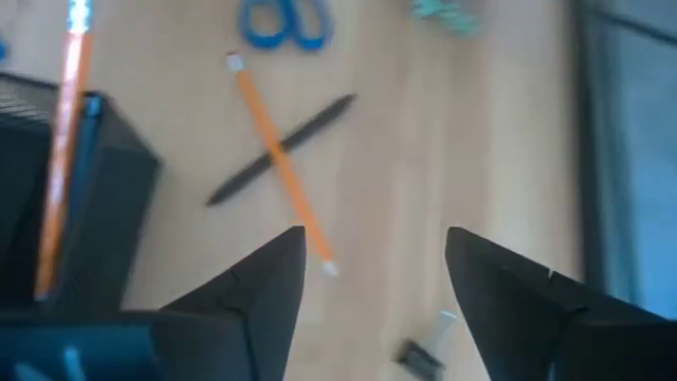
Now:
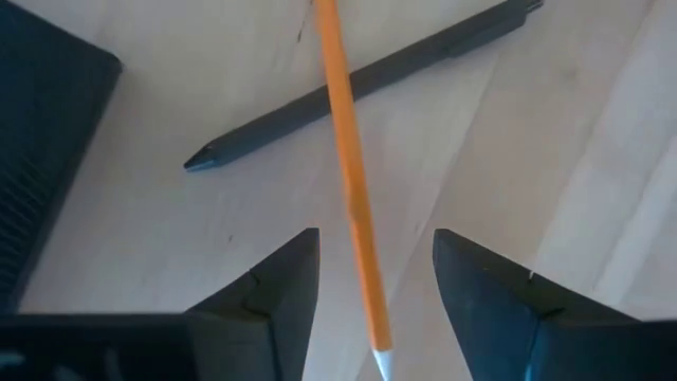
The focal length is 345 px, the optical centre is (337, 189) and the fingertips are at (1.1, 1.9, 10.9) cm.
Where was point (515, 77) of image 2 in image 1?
[357, 131]
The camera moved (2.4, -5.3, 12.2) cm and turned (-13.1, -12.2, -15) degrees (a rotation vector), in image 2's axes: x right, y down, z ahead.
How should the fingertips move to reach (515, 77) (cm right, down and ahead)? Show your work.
In image 1: (357, 131)
Lens distortion: small
Corrected for the turn = (357, 131) rotated by (13.1, 12.2, 15) degrees = (464, 60)
Parallax in x = 464 - 515 = -51 px
Pixels from centre = 464 - 337 = 127 px
Depth = (focal length × move right - pixels from centre × move ahead) / parallax = (345 × 2.4 - 127 × 12.2) / (-51) = (828 - 1549.4) / (-51) = -721.4 / (-51) = 14.1 cm
Right of the camera = (x - centre x) × depth / focal length = (515 - 337) × 14.1 / 345 = 7.3 cm
Down from the camera = (y - centre y) × depth / focal length = (77 - 189) × 14.1 / 345 = -4.6 cm
From the fingertips = (right, down, depth) - fingertips = (7.3, -4.6, 14.1) - (1.1, 1.9, 10.9) = (6.2, -6.5, 3.2) cm
Would the fingertips close on that exact spot? no
